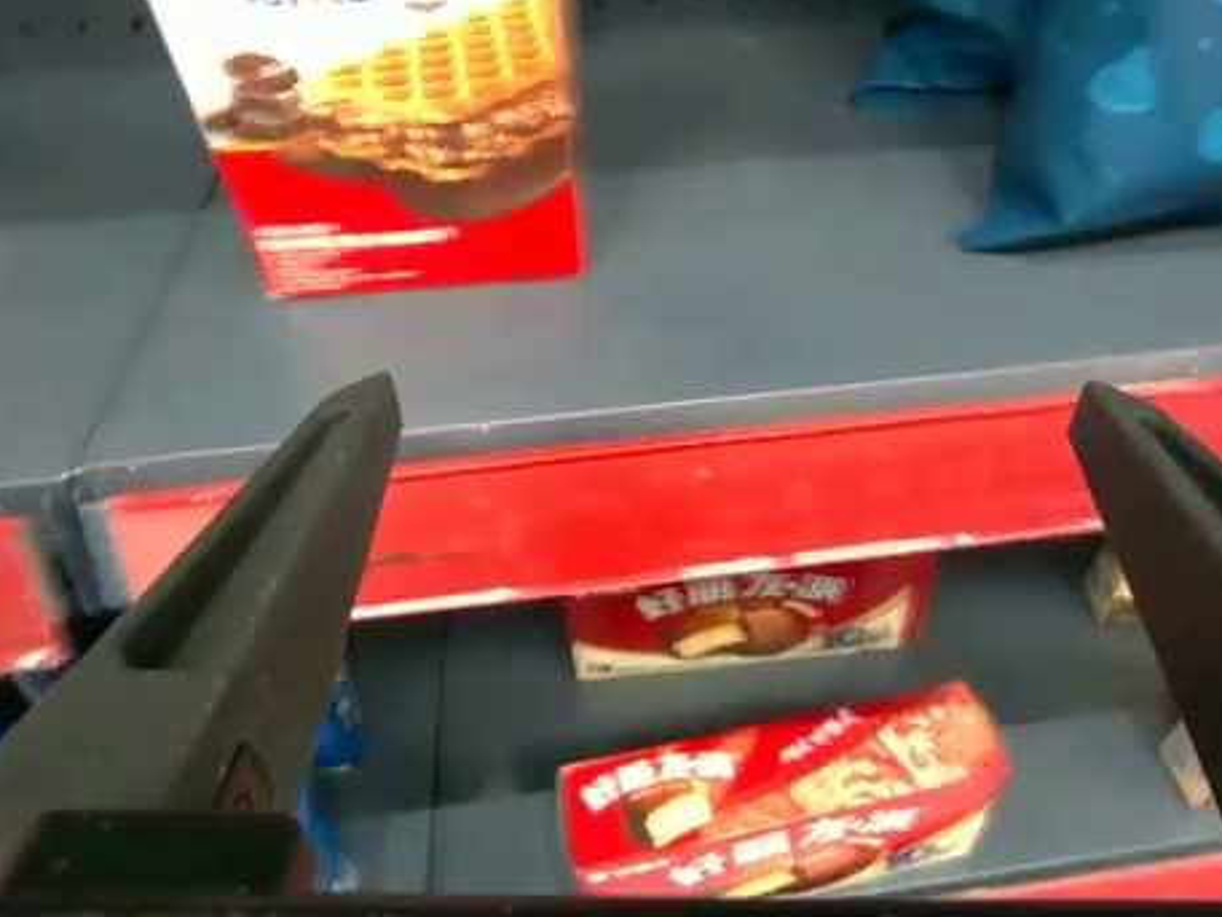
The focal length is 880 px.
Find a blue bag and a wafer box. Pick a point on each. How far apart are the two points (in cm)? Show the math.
Blue bag: at (1193, 87), depth: about 24.7 cm
Wafer box: at (400, 113), depth: about 25.4 cm
Offset across the image: about 22.7 cm
Depth offset = 25.4 - 24.7 = 0.7 cm
Distance = sqrt(offset across the image^2 + depth offset^2) = sqrt(22.7^2 + 0.7^2) = 22.7 cm
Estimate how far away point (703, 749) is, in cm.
50.4
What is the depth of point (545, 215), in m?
0.282
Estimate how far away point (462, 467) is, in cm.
22.9
